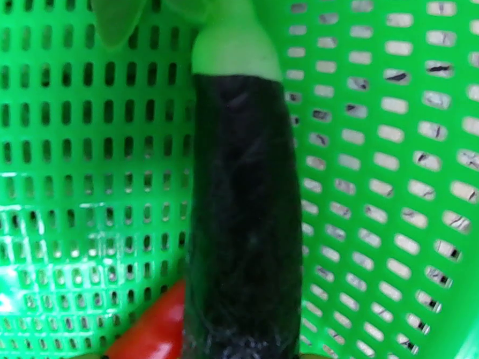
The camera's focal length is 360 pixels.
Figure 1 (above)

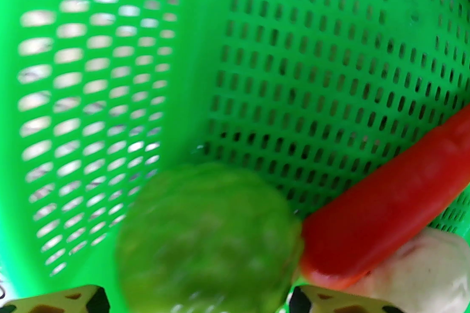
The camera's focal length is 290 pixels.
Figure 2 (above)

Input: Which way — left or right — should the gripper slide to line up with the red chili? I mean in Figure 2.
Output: right
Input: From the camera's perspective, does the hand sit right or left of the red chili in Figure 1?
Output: right
